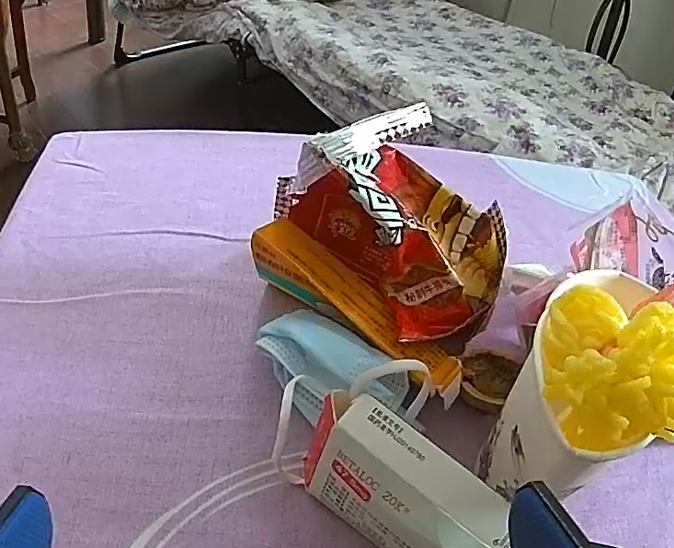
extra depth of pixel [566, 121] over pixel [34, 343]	0.781 meters
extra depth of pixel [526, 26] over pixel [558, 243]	1.243 meters
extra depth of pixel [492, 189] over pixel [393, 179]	0.157 meters
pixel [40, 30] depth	1.954 meters
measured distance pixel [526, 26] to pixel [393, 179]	1.659 meters
